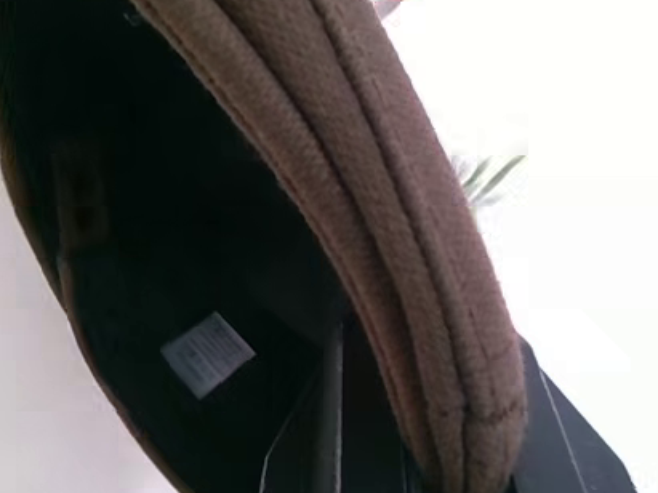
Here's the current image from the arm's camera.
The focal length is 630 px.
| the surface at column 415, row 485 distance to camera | 6 centimetres |
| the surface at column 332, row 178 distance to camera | 6 centimetres |
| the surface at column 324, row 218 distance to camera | 6 centimetres |
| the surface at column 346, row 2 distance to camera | 6 centimetres |
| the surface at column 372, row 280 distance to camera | 6 centimetres |
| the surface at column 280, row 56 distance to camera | 6 centimetres |
